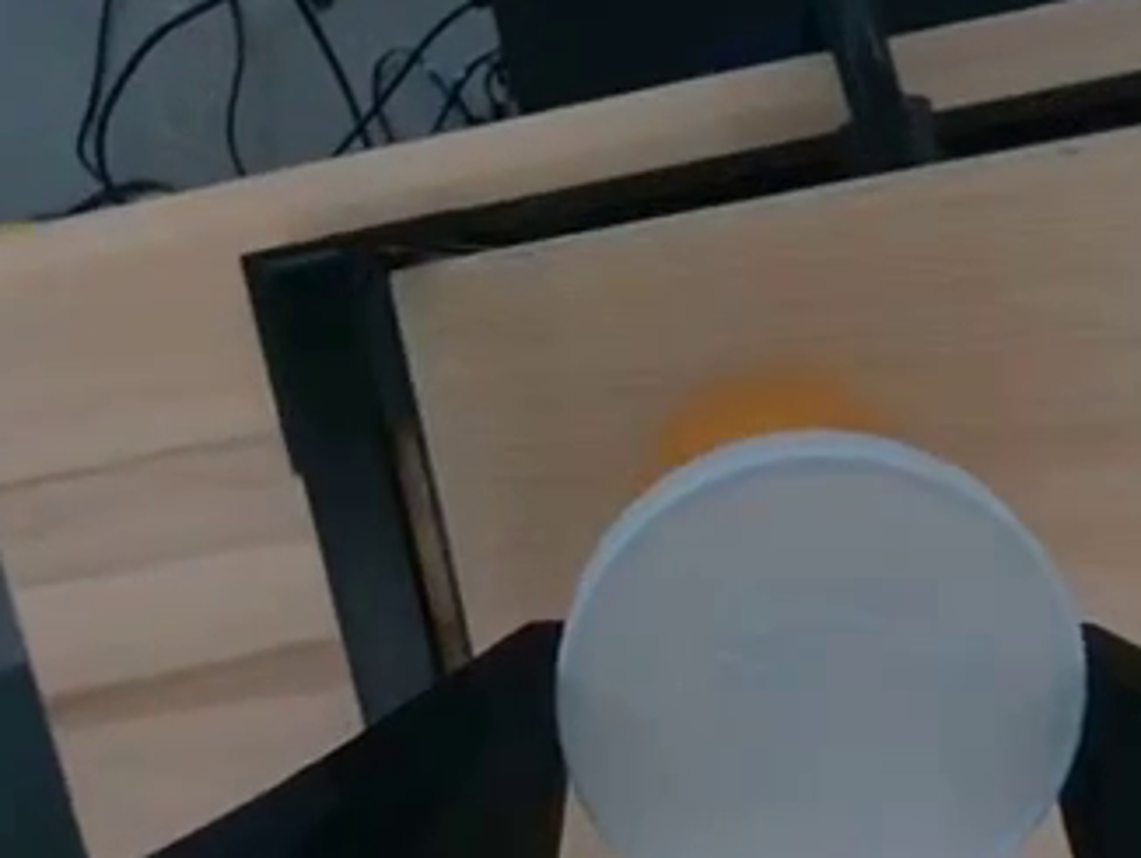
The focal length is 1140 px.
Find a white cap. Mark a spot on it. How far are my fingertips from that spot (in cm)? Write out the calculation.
Where the fingertips would meet: pixel (826, 689), depth ≈ 11.0 cm
White cap: pixel (820, 649), depth ≈ 9.7 cm
Forward = object depth - fingertip depth = 9.7 - 11.0 = -1.3 cm
Right of the fingertips ≈ -0.2 cm
Down from the fingertips ≈ -0.5 cm
Total distance = sqrt(forward^2 + right^2 + down^2) = sqrt((-1.3)^2 + (-0.2)^2 + (-0.5)^2) = 1.4 cm
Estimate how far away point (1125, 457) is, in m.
0.16
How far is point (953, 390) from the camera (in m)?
0.16
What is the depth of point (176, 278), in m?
0.32
